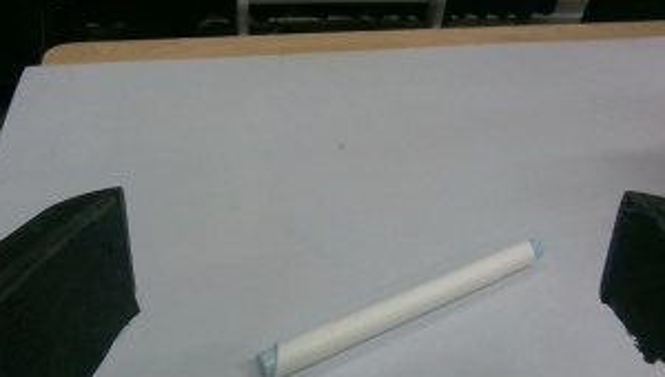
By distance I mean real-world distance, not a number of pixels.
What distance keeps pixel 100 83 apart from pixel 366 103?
19.6 cm

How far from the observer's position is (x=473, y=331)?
0.205 m

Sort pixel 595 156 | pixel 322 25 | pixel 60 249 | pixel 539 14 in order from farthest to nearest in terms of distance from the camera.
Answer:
1. pixel 539 14
2. pixel 322 25
3. pixel 595 156
4. pixel 60 249

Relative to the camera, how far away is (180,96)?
0.344 metres

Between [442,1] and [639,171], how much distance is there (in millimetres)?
1651

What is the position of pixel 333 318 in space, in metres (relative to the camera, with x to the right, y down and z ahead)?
(0.000, 0.055, 0.204)

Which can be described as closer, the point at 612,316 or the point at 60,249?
the point at 60,249

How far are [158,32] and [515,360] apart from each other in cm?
177.6

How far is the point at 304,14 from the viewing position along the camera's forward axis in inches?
75.03

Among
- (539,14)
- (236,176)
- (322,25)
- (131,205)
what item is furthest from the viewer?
(539,14)

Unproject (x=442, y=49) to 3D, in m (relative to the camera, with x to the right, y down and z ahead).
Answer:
(0.104, -0.132, 0.462)

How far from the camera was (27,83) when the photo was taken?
0.340 m

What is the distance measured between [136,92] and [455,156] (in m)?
0.228

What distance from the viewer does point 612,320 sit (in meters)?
0.217

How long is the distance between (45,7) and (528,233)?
1385 millimetres

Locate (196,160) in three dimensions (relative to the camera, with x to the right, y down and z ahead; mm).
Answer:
(-81, -16, 285)

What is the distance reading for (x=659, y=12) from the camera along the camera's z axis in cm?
124.0

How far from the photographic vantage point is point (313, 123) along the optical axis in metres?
0.331

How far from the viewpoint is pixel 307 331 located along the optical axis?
0.186 metres

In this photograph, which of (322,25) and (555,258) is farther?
(322,25)

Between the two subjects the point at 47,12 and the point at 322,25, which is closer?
the point at 47,12

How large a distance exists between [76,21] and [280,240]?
1760mm

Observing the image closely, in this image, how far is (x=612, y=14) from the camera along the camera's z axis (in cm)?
140.2
